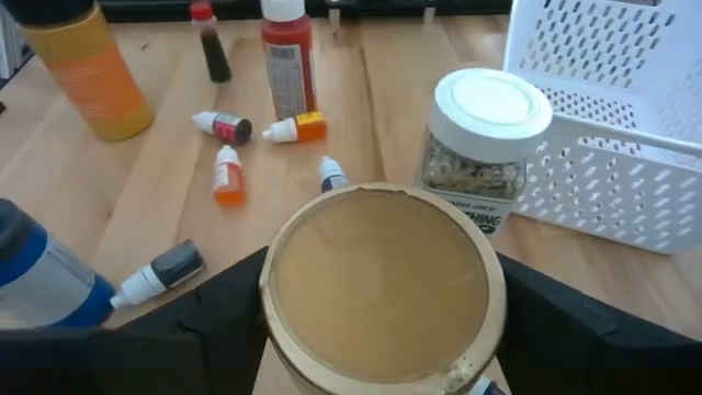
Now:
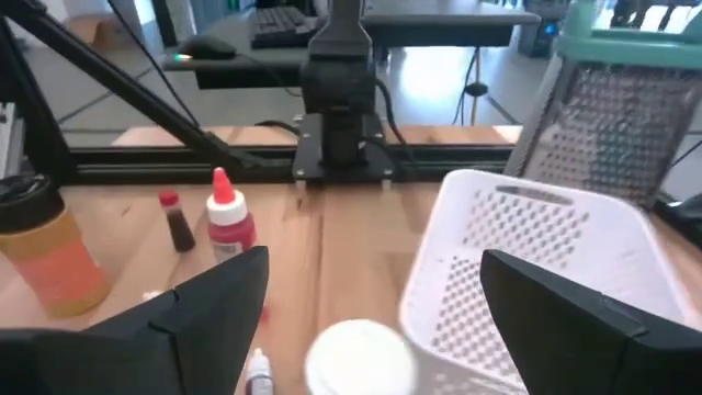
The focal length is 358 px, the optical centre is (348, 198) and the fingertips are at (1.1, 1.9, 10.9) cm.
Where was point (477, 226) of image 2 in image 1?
[539, 44]
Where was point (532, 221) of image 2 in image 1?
[606, 30]
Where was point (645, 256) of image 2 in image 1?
out of view
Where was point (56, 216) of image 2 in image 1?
[87, 15]
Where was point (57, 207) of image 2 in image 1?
[86, 6]
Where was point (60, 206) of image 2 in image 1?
[89, 5]
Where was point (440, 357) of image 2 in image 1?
[568, 118]
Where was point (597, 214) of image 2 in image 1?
[681, 17]
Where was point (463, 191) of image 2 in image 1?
[533, 2]
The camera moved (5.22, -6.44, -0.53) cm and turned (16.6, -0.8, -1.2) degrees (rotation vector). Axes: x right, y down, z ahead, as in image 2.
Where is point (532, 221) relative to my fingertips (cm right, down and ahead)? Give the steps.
In image 1: (606, 30)
Lens distortion: small
Without the rotation = (606, 30) rotated by (-16.6, 0.8, 1.2) degrees = (594, 148)
Parallax in y = 148 - 221 = -73 px
Pixels from centre = 148 - 198 = -50 px
Depth = (focal length * move down - pixels from centre * move ahead) / parallax = (358 * (-6.44) - (-50) * (-0.53)) / (-73) = (-2305.52 - 26.5) / (-73) = -2332.02 / (-73) = 31.9 cm
Right of the camera ≈ 16.6 cm
Down from the camera ≈ 2.0 cm
From the fingertips = (right, down, depth) - fingertips = (16.6, 2.0, 31.9) - (1.1, 1.9, 10.9) = (15.5, 0.1, 21.0) cm
Is that point where the fingertips would close? no
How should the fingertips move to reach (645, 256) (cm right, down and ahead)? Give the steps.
In image 1: out of view, so can't triangulate
Estimated depth ≈ 23.8 cm
Right of the camera ≈ 20.1 cm
Down from the camera ≈ 3.9 cm
From the fingertips = (right, down, depth) - fingertips = (20.1, 3.9, 23.8) - (1.1, 1.9, 10.9) = (19.0, 2.0, 12.9) cm
Is that point where the fingertips would close? no
